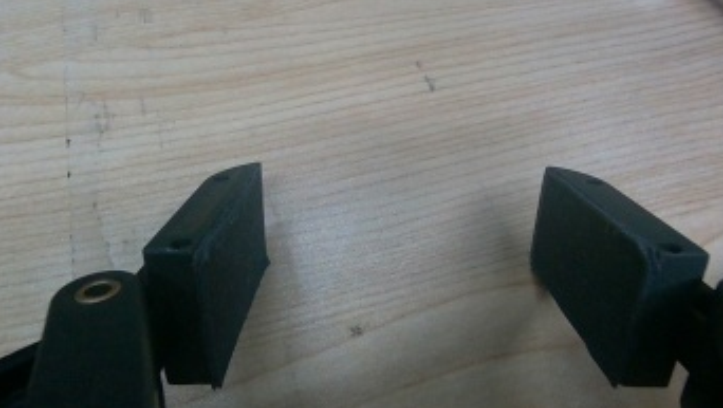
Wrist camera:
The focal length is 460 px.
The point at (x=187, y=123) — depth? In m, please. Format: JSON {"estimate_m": 0.124}
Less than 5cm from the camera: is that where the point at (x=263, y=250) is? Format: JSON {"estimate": false}
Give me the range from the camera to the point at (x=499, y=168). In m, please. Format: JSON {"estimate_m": 0.120}
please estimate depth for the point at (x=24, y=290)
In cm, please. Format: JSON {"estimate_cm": 10.5}
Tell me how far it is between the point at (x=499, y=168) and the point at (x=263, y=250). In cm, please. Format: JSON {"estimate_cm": 6.4}
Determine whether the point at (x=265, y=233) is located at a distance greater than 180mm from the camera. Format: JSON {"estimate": false}
